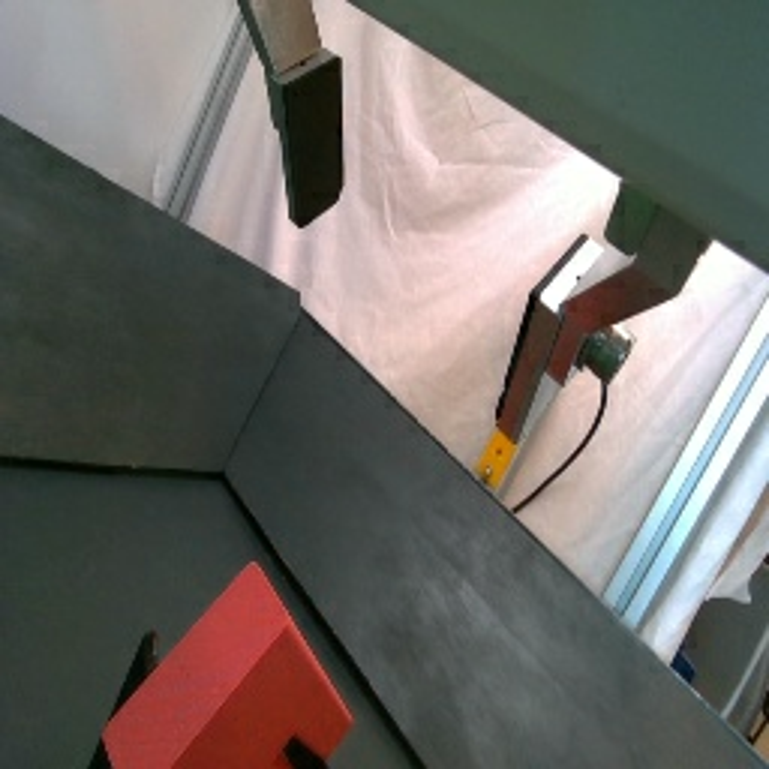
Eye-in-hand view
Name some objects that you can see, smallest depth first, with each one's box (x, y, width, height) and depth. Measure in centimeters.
red block: [102, 565, 249, 204], 15.9 cm
white curtain: [192, 0, 577, 655], 71.6 cm

